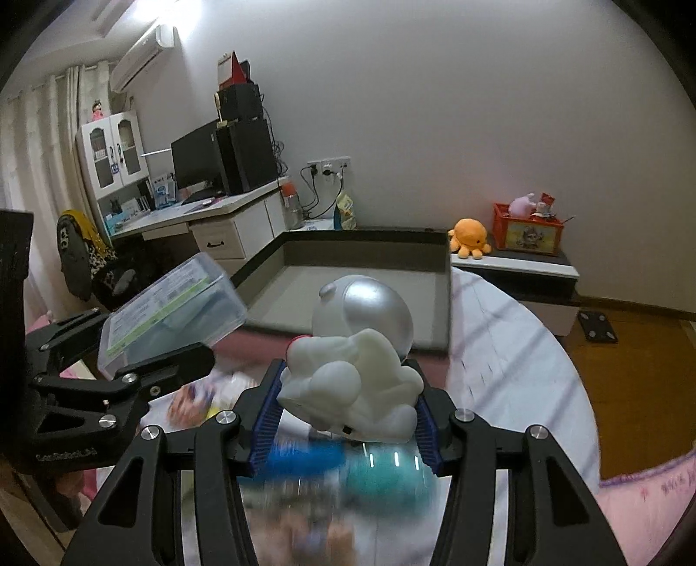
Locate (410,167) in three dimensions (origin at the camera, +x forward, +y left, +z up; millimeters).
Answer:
(1170, -334, 636)

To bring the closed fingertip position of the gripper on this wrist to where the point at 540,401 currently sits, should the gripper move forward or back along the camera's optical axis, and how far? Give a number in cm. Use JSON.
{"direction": "forward", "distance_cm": 5.1}

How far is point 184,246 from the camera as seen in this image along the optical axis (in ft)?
6.760

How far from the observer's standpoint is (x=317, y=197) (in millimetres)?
1415

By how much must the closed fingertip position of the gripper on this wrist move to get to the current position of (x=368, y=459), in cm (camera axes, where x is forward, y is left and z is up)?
(2.8, -1.7, -7.2)

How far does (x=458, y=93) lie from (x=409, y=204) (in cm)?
64.2

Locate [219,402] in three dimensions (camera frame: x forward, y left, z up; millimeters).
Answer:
(220, 116, -98)

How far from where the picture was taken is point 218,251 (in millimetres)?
1163

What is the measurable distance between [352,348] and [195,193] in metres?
1.904

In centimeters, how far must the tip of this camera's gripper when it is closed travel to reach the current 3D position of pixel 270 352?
15.5

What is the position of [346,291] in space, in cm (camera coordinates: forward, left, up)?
(10.6, -0.2, 0.2)

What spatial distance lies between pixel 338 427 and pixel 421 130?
1.319 metres

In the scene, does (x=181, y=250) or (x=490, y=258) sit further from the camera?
(x=181, y=250)

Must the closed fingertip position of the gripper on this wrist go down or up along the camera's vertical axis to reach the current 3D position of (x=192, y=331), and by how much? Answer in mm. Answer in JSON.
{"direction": "up", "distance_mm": 20}

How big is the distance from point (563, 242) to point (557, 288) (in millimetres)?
418

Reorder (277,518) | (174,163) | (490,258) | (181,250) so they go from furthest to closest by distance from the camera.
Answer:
(181,250) > (174,163) > (490,258) > (277,518)

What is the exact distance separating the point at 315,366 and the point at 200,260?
0.100 meters

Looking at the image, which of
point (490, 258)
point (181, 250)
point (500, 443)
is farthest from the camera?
point (181, 250)

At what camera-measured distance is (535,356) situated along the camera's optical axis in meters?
0.221

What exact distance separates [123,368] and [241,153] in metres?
1.285

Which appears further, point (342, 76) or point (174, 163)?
point (174, 163)

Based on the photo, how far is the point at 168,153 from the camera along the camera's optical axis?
1.552 metres

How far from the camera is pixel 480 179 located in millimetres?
1076

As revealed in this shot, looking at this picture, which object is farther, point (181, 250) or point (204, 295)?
point (181, 250)

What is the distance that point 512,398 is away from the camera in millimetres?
192

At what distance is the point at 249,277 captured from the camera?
0.372 metres

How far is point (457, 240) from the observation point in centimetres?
103.1
